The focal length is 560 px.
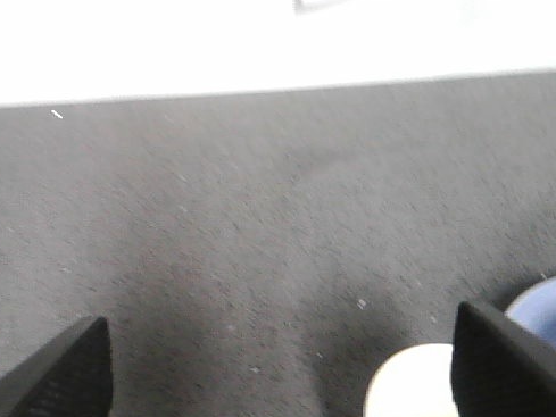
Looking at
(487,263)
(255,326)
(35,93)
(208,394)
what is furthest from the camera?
(35,93)

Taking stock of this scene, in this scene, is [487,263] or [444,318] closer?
[444,318]

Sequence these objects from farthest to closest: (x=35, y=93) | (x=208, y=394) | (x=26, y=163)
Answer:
(x=35, y=93) > (x=26, y=163) > (x=208, y=394)

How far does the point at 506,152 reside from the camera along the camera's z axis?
58.6 centimetres

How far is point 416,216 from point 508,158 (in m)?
0.138

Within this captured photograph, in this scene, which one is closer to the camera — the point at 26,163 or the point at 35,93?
the point at 26,163

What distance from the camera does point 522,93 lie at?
2.140 feet

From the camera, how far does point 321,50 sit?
1.927ft

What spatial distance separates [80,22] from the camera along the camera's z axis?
1.690ft

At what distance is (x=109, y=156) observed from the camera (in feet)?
1.778

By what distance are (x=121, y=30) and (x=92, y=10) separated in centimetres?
3.1

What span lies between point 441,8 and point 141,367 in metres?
0.448

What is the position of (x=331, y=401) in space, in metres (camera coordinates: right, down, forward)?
(0.038, 0.137, 0.401)

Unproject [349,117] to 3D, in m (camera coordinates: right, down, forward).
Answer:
(0.077, -0.098, 0.602)

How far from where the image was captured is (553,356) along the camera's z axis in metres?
0.095

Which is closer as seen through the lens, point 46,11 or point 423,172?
point 46,11

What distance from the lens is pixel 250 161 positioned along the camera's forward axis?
0.551 m

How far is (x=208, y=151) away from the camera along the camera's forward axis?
55.6cm

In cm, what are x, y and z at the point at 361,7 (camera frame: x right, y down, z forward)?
(8.2, -19.9, 55.5)

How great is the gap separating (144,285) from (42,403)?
14.62 inches

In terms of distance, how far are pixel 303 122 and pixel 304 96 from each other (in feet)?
0.142

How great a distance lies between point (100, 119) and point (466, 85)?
1.346ft

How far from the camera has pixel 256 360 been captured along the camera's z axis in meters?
0.417
